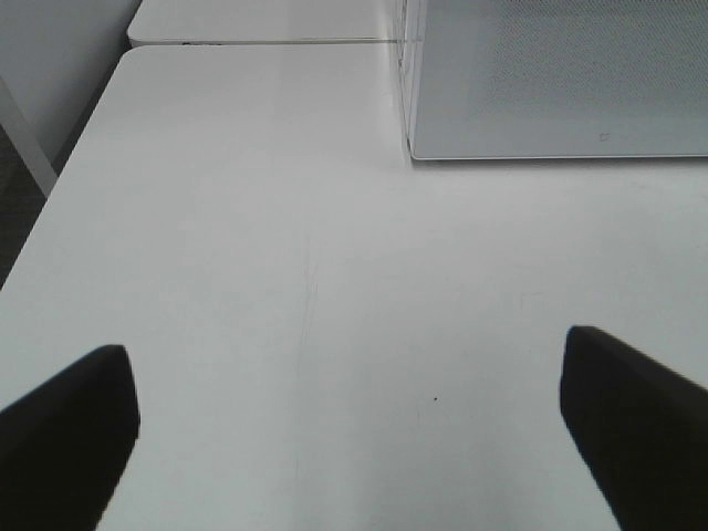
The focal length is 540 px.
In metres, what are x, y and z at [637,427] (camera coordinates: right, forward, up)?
(0.049, 0.095, -0.032)

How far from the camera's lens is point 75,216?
508 mm

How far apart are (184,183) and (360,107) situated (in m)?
0.211

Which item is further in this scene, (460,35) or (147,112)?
(147,112)

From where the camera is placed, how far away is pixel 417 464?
0.352 metres

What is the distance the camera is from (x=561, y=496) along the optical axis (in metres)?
0.338

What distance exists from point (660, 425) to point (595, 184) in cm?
47.8

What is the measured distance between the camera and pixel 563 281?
44.7cm

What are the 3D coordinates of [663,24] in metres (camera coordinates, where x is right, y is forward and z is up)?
(0.244, 0.432, 0.170)

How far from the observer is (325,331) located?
420 mm

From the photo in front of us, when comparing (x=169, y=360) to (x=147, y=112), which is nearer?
(x=169, y=360)

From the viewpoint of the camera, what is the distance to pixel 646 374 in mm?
96

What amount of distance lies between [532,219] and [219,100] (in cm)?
37.0

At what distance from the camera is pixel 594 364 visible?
107mm

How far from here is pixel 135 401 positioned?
12.0 centimetres

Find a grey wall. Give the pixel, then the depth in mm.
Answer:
(50,45), 582 mm

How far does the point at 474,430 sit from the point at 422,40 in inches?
11.68

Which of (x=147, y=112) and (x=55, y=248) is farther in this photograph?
(x=147, y=112)
